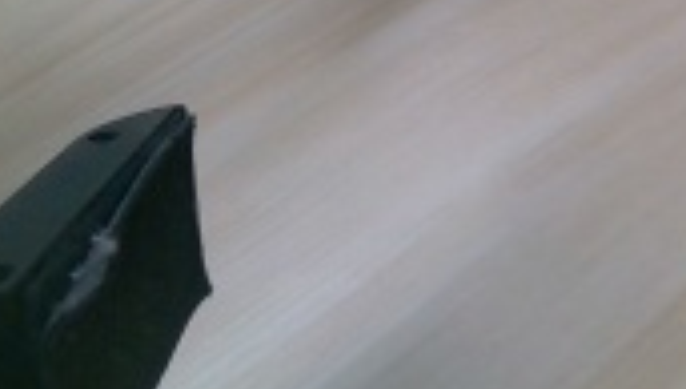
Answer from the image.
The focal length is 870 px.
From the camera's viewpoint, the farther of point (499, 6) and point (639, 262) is point (499, 6).
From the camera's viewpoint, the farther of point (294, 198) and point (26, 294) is point (294, 198).
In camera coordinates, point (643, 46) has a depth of 18 cm.
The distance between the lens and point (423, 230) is 16 cm.
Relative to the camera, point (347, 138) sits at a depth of 17 cm.
